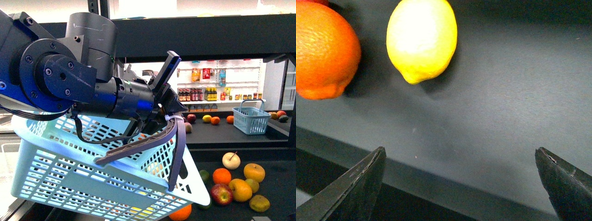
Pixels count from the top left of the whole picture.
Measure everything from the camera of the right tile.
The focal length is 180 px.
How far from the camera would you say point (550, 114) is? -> Approximately 6.8 inches.
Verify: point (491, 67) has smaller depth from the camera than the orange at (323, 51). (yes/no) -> no
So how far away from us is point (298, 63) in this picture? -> I'd estimate 5.8 inches.
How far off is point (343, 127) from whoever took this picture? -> Somewhere near 9.0 inches.
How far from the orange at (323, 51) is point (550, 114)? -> Approximately 8.3 inches.
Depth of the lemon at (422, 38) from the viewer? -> Roughly 5.6 inches from the viewpoint.
